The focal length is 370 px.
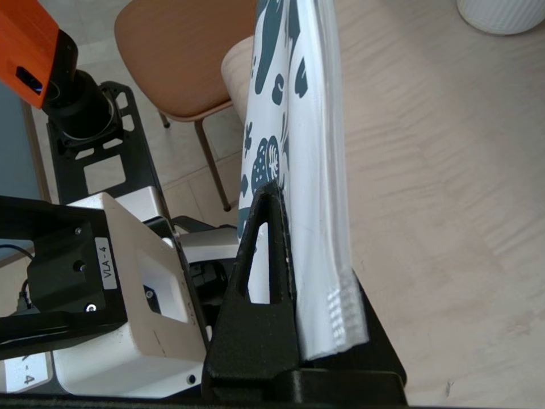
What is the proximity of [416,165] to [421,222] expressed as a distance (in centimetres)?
5.9

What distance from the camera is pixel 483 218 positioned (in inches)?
12.53

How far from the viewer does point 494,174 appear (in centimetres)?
33.3

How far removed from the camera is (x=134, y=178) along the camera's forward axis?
0.57 meters

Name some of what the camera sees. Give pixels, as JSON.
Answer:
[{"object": "cream ribbed mug", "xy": [506, 11]}, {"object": "bag", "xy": [318, 142]}]

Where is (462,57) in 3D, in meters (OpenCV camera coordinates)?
(0.196, -0.153, 0.386)

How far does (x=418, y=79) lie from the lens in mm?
386

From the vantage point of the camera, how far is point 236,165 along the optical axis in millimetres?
1284

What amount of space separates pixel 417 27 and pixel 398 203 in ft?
0.69

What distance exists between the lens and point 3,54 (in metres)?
0.40

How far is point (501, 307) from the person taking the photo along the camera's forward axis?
287mm

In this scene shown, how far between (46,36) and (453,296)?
520 millimetres

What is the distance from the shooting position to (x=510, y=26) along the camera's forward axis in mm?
370

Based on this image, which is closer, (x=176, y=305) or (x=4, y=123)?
(x=176, y=305)

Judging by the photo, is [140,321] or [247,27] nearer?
[140,321]

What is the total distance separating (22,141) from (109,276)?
1.20 m

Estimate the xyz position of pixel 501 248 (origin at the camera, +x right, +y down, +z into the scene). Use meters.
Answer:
(0.186, 0.036, 0.305)

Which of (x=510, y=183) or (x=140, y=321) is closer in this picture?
(x=140, y=321)
